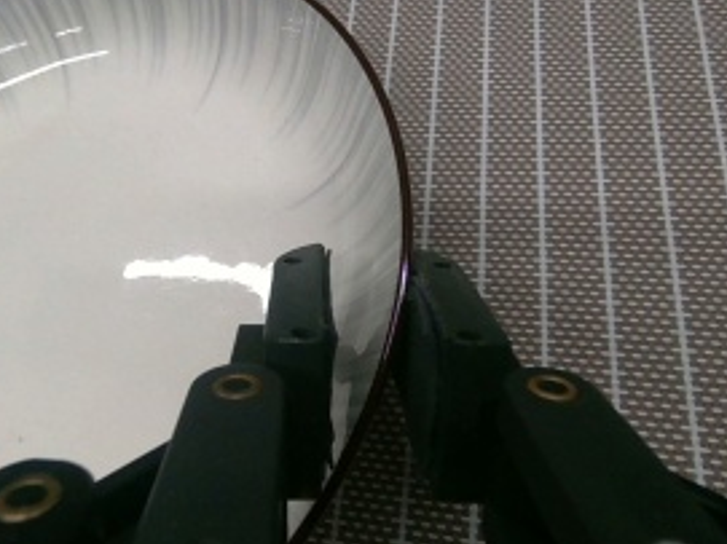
At which pixel can you see the plate, and how far away, in metres? Format: JSON
Answer: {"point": [54, 296], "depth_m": 0.145}
please estimate depth for the spot at pixel (690, 392)
Report lengths in metres. Format: JSON
Answer: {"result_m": 0.113}
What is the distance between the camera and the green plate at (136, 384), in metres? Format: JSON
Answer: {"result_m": null}
How far does the camera sit from the spot at pixel (618, 4), in metres? Format: JSON
Answer: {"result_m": 0.157}
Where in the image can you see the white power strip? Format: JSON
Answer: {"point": null}
